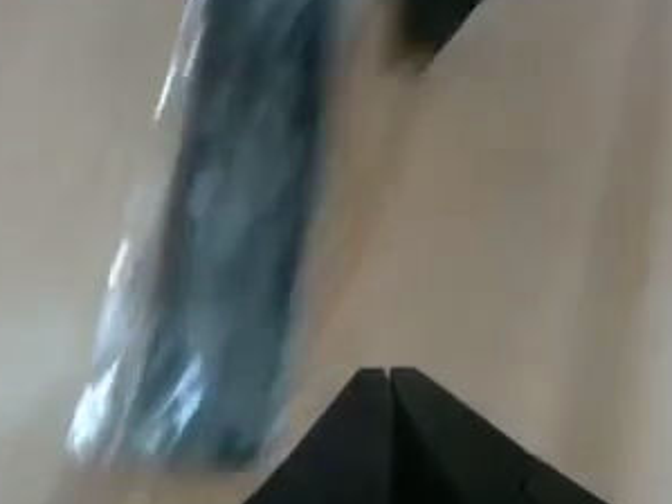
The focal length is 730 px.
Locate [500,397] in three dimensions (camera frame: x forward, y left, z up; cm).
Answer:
(14.5, -3.3, -2.9)

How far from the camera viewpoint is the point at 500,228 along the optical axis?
6.15 inches

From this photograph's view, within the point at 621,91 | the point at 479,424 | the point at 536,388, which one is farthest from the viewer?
the point at 621,91

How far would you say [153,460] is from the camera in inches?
5.27

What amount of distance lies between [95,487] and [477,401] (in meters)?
0.074

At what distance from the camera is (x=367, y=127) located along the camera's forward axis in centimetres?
16.0

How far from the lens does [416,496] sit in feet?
0.271

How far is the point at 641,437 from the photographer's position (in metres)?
0.145

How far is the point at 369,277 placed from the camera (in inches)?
5.88

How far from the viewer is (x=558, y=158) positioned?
0.535ft

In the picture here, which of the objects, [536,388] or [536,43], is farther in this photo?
[536,43]

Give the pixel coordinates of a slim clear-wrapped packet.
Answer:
(219, 199)

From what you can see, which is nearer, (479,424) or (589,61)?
(479,424)

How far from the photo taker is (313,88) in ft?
0.531

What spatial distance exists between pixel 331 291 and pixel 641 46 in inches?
3.85

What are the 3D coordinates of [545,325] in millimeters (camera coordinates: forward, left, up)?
(150, -43, -15)

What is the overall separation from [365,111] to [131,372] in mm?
74

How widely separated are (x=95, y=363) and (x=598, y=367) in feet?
0.330
